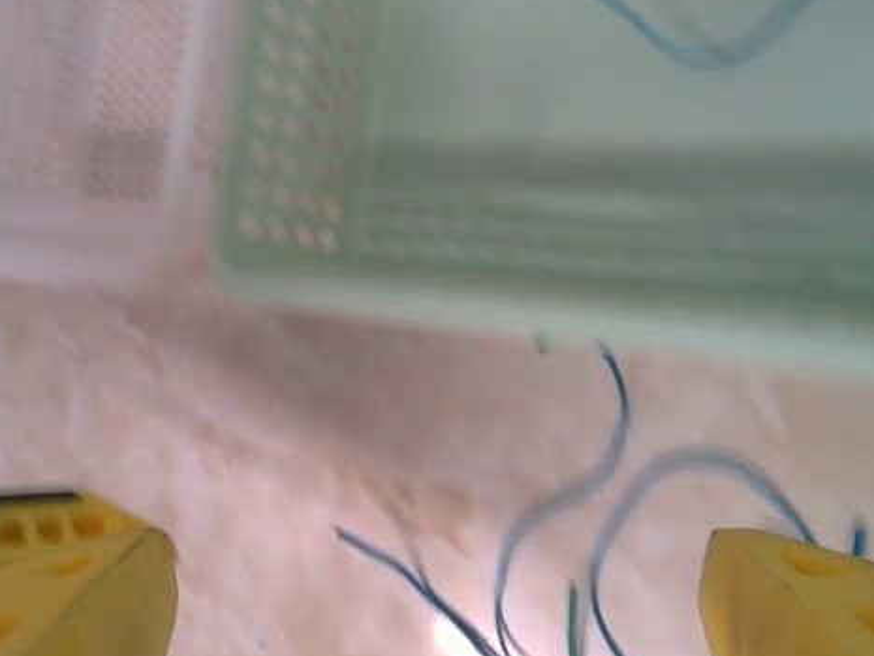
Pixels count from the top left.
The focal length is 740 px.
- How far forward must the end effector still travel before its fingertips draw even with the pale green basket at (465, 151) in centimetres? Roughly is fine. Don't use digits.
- Twenty-five centimetres
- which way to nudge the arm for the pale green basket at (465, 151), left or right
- Right
